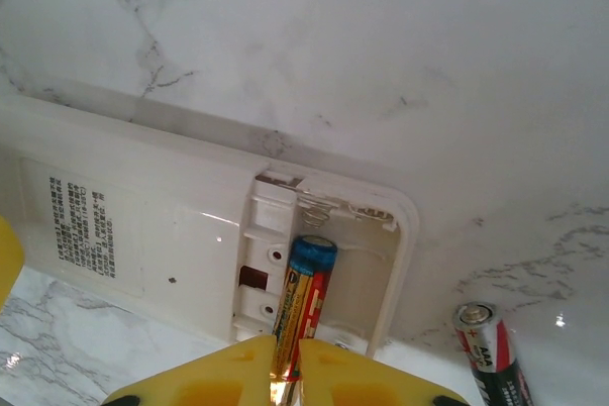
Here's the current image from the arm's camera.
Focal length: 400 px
Q: If this photo were flipped left-to-right, would the battery at (x=304, y=296) be to the left or right of the remote at (x=134, y=210)?
A: left
Q: With x set to the battery at (x=304, y=296)'s center column, would img[:, :x] contain the remote at (x=134, y=210)'s center?
A: yes
